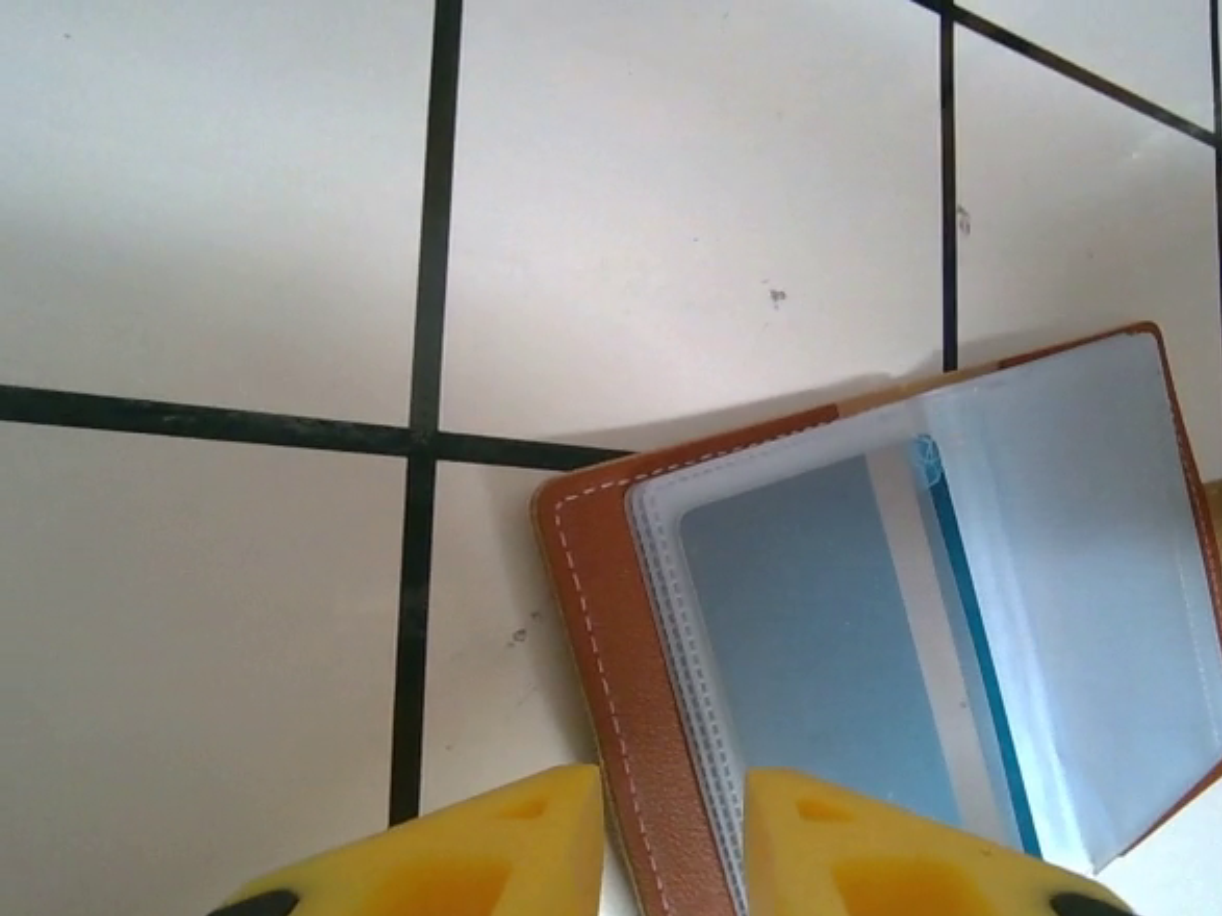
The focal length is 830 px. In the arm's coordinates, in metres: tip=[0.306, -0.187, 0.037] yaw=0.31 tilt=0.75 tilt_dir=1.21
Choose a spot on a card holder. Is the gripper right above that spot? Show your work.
Card holder: at (937, 586)
Where the gripper would land: (601, 772)
Error right in the image ≈ 0.061 m
Error up in the image ≈ 0.026 m
Image right, in the arm's axes = (cos(yaw), sin(yaw)) = (cos(0.31), sin(0.31)) = (0.952, 0.305)
Image up, in the arm's axes = (-sin(yaw), cos(yaw)) = (-0.305, 0.952)
Move = error right × image right + error up × image up = 0.061 × (0.952, 0.305) + 0.026 × (-0.305, 0.952) = (0.050, 0.043) m
New position = tip + move = (0.306, -0.187) + (0.050, 0.043) = (0.356, -0.144) m
Length of the move = √(0.050² + 0.043²) = 0.066 m
Lined up (within 0.02 m)? 0.066 ≥ 0.02, so no
